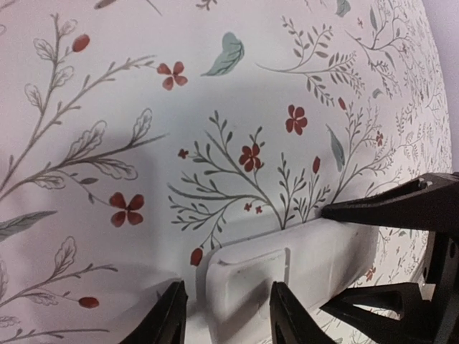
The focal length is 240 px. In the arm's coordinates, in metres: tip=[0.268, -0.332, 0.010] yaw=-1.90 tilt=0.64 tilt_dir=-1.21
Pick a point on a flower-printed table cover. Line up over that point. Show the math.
Flower-printed table cover: pixel (174, 130)
Spot straight below the gripper: (228, 294)
Error right in the picture: about -0.018 m
Error up in the picture: about 0.067 m
Picture right, in the arm's axes = (cos(yaw), sin(yaw)) = (cos(-1.90), sin(-1.90)) = (-0.323, -0.946)
Picture up, in the arm's axes = (-sin(yaw), cos(yaw)) = (0.946, -0.323)
Move = error right * picture right + error up * picture up = -0.018 * (-0.323, -0.946) + 0.067 * (0.946, -0.323) = (0.069, -0.005) m
Target = tip + move = (0.268, -0.332) + (0.069, -0.005) = (0.337, -0.337) m
Length of the move = sqrt(0.069^2 + (-0.005)^2) = 0.069 m
Lined up before the move (within 0.02 m)? 0.069 >= 0.02, so no
